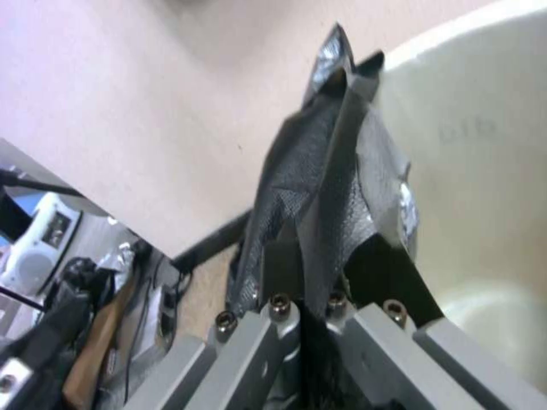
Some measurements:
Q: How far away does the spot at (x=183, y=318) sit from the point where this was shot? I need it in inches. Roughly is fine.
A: 28 inches.
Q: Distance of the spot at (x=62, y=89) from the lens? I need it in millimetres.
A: About 463 millimetres from the camera.
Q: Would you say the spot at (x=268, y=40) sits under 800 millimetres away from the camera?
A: Yes.
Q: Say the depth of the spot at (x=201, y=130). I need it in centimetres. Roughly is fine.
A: Roughly 51 centimetres.
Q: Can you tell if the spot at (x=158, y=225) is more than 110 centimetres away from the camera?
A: No.
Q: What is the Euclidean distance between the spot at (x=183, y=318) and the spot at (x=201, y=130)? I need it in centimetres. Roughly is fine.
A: roughly 39 centimetres
